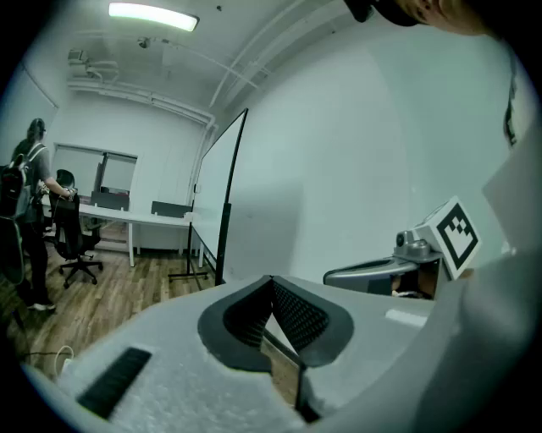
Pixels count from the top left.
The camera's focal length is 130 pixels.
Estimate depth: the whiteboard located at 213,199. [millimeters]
793 millimeters.

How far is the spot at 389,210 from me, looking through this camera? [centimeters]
49.2 centimeters.

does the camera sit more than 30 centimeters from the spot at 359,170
Yes.

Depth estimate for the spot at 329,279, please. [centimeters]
13.6 centimeters.

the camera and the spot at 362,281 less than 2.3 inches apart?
No.

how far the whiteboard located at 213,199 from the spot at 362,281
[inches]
33.5 inches.

